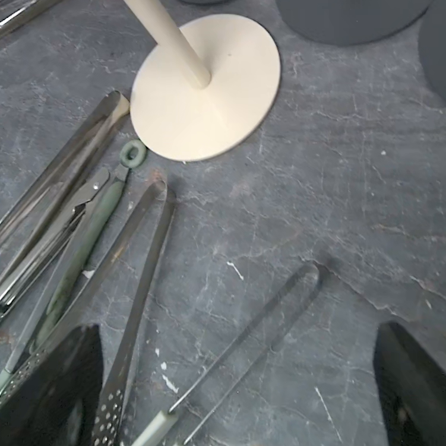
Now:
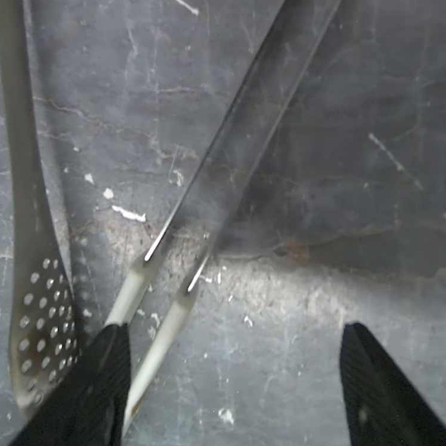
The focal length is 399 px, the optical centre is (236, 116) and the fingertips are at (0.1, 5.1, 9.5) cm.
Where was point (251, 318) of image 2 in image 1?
out of view
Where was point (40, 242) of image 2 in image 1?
[117, 382]
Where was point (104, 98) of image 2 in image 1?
[182, 307]
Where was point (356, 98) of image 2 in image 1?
[312, 361]
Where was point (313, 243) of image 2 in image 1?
out of view
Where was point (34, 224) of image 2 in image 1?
[120, 370]
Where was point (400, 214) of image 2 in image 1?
out of view
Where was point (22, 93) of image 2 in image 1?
[145, 289]
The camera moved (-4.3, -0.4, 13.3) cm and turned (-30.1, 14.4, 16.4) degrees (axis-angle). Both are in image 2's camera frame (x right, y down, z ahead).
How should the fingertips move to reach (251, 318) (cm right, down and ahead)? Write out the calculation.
Same point in image 1: out of view, so can't triangulate
Depth by eye ~ 14.3 cm
Right of the camera ~ 0.5 cm
Down from the camera ~ 6.8 cm
From the fingertips = (right, down, depth) - fingertips = (0.5, 6.8, 14.3) - (0.1, 5.1, 9.5) = (0.4, 1.7, 4.8) cm
Would closing now pinch that exact spot? no
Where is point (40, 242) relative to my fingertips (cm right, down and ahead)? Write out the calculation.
Same point in image 1: (117, 382)
Lens distortion: small, but non-square pixels can throw off triangulation
Depth by eye ~ 13.8 cm
Right of the camera ~ -6.8 cm
Down from the camera ~ 4.1 cm
From the fingertips = (right, down, depth) - fingertips = (-6.8, 4.1, 13.8) - (0.1, 5.1, 9.5) = (-6.9, -1.0, 4.3) cm
Would closing now pinch that exact spot? no
